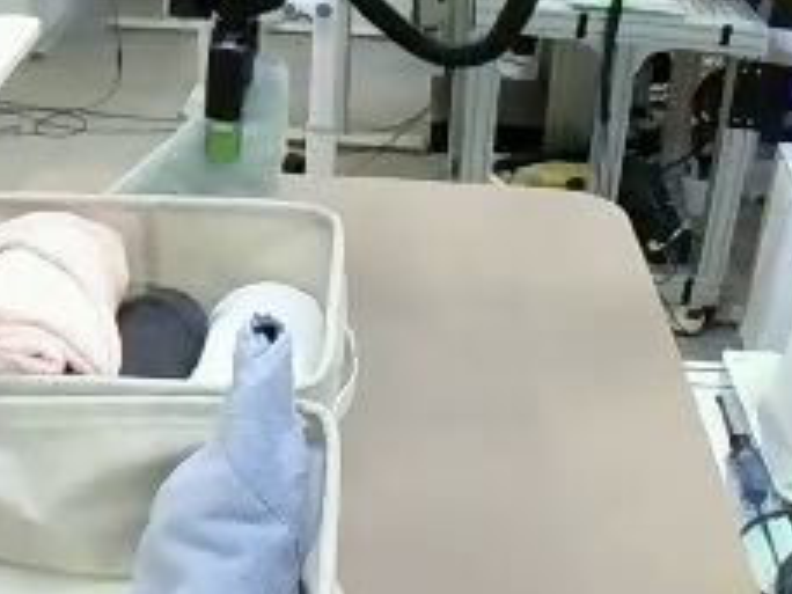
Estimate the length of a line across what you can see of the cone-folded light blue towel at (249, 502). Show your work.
Actual span ~ 7.3 cm
Edge pixels: (165, 489), (306, 511)
Apparent span = sqrt((306 - 165)**2 + (511 - 489)**2) = 143 px
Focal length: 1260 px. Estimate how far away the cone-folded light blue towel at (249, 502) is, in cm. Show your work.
Distance from the camera = focal length * actual span / apparent span = 1260 * 7.3 / 143 = 64.3 cm
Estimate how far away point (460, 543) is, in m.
0.793
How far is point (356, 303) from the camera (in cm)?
102.9
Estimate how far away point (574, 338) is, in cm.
99.4
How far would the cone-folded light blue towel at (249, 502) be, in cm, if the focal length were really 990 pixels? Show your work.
Distance from the camera = focal length * actual span / apparent span = 990 * 7.3 / 143 = 50.5 cm
